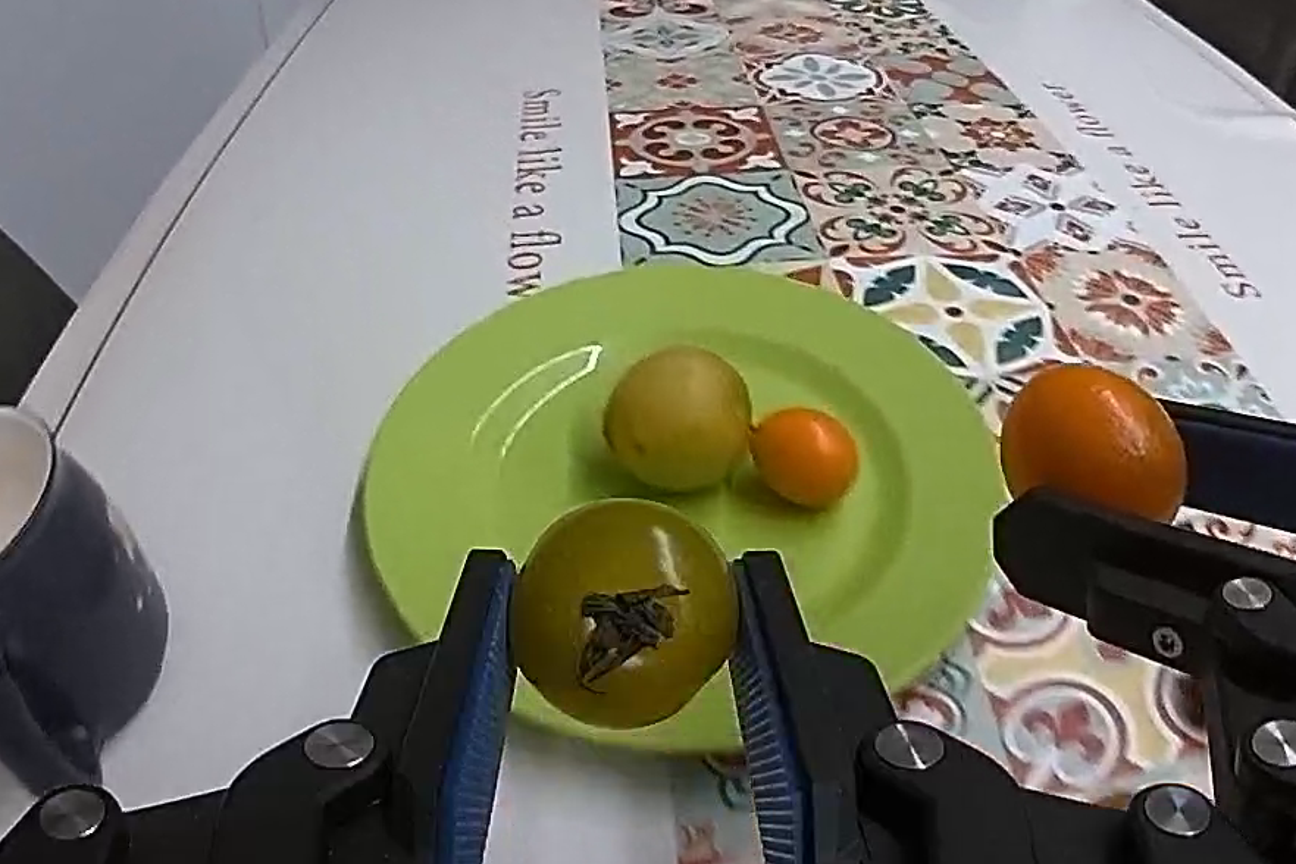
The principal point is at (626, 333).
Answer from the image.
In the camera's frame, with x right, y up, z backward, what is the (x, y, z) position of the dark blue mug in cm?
(-16.2, -6.2, -19.7)
